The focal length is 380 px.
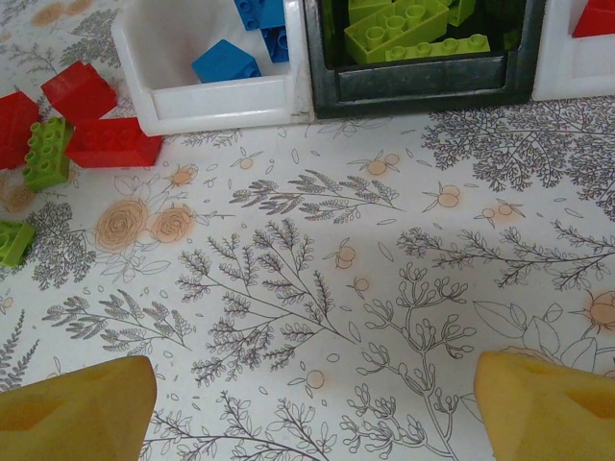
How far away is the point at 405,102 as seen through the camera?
0.22 meters

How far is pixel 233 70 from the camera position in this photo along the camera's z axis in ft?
0.84

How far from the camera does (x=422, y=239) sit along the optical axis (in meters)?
0.21

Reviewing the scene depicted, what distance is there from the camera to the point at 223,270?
0.23m

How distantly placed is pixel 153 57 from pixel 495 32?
0.22 meters

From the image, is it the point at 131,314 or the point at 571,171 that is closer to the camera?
the point at 571,171

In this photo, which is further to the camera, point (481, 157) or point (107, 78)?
point (107, 78)

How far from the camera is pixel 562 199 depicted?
201 mm

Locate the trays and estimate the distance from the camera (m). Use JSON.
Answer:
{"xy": [423, 82], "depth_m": 0.210}

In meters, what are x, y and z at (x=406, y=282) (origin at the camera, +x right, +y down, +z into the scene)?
(0.052, 0.028, 0.201)

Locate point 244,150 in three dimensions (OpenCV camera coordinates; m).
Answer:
(-0.047, -0.057, 0.266)

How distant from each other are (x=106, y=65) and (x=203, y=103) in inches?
7.10

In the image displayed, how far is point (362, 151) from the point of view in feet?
0.80

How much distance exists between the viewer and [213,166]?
266 millimetres

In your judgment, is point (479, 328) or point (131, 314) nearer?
point (479, 328)

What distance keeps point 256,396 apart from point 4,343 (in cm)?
17.7

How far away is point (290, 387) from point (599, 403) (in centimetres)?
14.4

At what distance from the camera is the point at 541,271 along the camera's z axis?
188 millimetres
